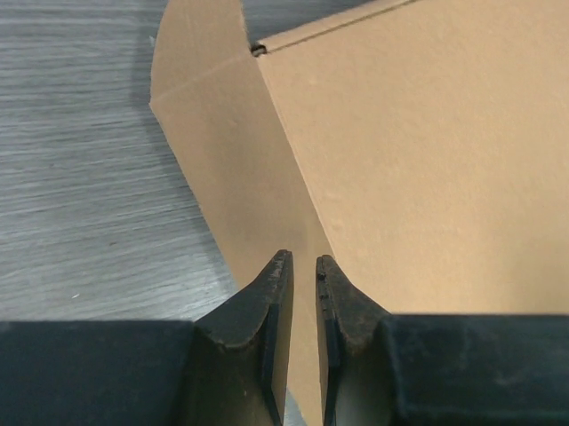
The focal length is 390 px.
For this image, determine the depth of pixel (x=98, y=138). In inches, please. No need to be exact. 8in
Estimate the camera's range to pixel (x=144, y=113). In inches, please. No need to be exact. 8in
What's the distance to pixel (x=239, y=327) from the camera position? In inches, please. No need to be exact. 3in
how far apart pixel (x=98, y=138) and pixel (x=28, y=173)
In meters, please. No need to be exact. 0.03m
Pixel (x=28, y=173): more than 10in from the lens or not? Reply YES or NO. NO
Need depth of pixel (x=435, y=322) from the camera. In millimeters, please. 33mm
